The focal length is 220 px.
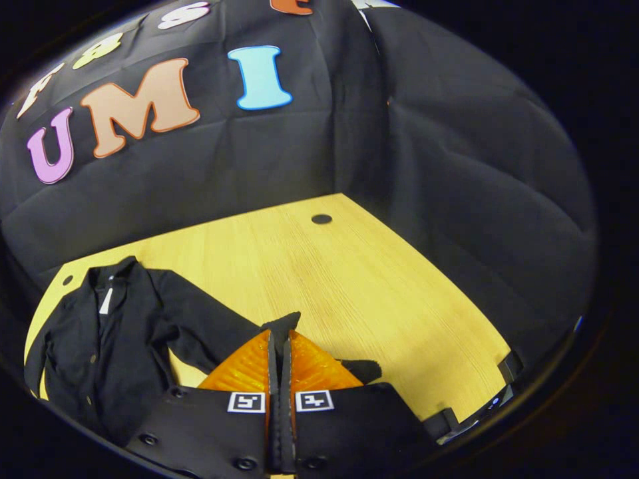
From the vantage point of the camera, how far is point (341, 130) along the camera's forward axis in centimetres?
66.0

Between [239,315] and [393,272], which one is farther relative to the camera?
[393,272]

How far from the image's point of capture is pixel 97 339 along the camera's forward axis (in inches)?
7.78

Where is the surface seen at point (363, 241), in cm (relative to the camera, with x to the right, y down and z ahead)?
(10.2, 0.2, 49.8)

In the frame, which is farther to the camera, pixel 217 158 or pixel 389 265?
pixel 217 158

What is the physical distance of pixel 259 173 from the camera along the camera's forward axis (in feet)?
2.131

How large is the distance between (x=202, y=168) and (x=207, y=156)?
4.7 centimetres

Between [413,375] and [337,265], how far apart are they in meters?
0.267

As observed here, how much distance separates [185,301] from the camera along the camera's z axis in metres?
0.325

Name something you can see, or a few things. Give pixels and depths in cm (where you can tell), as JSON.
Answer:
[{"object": "black garment", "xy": [99, 346], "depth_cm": 19.0}, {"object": "cuff", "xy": [285, 322]}, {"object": "wooden table", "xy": [359, 286], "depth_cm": 37.1}]

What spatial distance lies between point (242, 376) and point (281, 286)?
0.299 metres

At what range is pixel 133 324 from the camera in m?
0.258

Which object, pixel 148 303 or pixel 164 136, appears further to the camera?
pixel 164 136

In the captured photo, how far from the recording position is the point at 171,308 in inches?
12.12

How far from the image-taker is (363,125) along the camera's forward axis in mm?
677

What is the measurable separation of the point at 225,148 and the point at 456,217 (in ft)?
2.662

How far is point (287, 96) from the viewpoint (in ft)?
1.751

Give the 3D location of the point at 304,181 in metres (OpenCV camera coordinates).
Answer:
(-0.044, -0.225, 0.722)
